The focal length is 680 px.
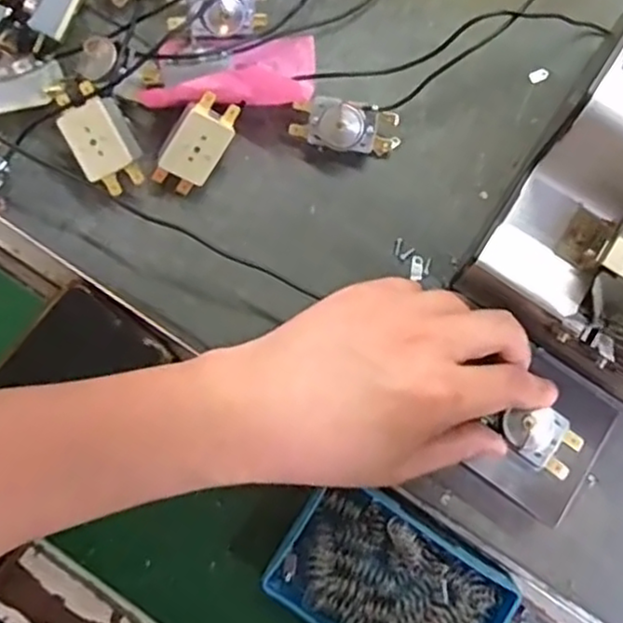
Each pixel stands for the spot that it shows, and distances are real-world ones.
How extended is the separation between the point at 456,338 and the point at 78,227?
0.223 m

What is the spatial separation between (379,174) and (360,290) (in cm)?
10.0

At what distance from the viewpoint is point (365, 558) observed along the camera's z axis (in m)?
0.386

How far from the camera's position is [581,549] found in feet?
1.189

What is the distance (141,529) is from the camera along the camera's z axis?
41.3 centimetres

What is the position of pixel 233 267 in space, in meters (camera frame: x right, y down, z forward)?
(-0.042, -0.028, 0.385)

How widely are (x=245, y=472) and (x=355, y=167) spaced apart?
183 mm

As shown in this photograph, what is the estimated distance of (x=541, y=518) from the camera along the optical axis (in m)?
0.345

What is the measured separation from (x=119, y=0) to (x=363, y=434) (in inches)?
11.48

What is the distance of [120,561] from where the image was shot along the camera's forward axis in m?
0.411

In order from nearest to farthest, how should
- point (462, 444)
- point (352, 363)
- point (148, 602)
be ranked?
1. point (352, 363)
2. point (462, 444)
3. point (148, 602)

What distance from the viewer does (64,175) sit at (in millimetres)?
397

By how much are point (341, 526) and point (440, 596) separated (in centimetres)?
6.0

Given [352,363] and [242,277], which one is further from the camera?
[242,277]

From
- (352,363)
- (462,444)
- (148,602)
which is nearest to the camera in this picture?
(352,363)

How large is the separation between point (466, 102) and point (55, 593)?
1.156 ft

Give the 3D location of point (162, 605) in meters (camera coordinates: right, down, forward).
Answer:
(-0.076, 0.148, 0.406)

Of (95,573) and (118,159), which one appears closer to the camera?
(118,159)

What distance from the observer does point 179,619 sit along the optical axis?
15.95 inches

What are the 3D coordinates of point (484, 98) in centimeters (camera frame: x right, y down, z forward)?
(10.5, -13.1, 38.7)

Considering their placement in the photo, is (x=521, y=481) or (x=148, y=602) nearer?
(x=521, y=481)

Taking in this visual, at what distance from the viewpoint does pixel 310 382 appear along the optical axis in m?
0.291

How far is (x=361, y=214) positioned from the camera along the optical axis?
1.266ft
